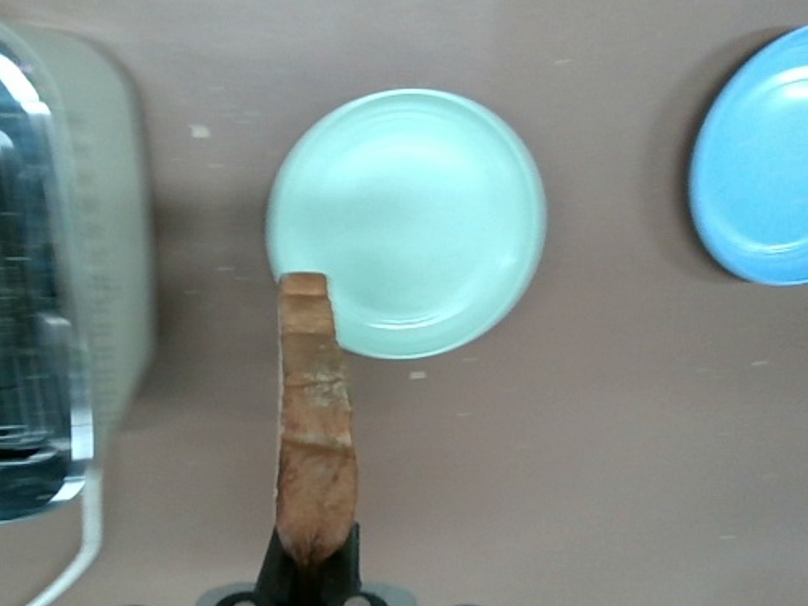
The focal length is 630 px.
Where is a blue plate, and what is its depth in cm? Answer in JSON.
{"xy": [778, 172], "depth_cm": 48.8}
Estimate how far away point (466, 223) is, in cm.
47.6
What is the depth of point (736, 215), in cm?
49.4
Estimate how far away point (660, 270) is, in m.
0.516
